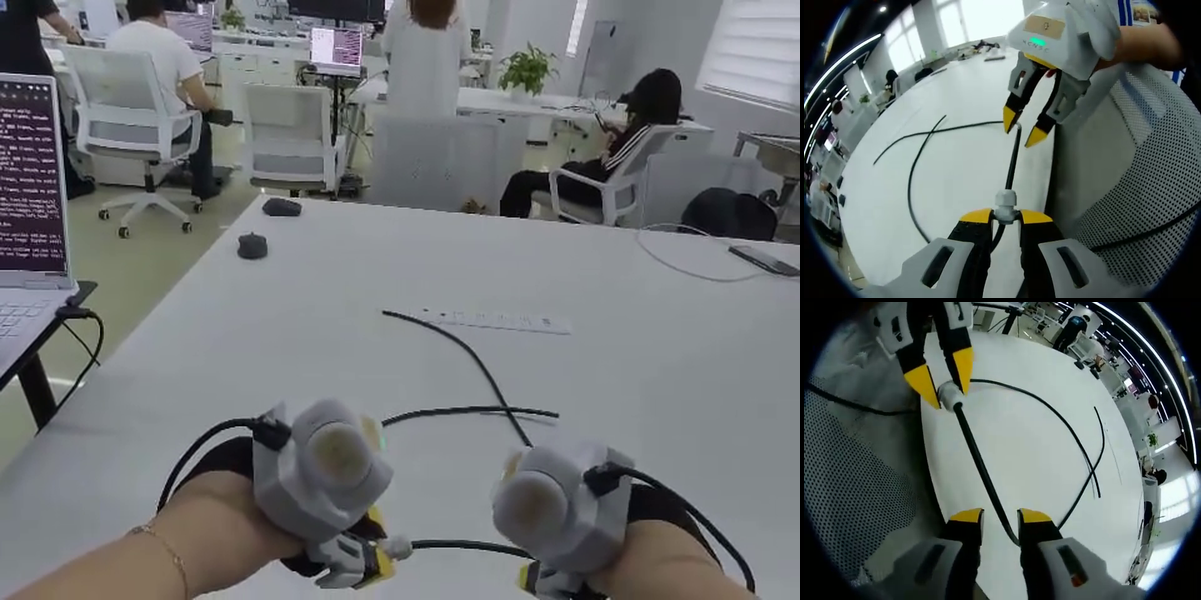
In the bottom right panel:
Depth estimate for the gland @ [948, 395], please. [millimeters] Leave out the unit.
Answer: 95
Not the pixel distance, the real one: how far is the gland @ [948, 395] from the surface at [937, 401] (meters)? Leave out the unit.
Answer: 0.015
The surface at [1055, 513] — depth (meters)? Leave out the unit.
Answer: 0.210
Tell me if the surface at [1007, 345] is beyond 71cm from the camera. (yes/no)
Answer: No.
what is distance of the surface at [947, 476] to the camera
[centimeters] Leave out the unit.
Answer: 16.9
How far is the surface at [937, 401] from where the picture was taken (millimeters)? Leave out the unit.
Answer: 101
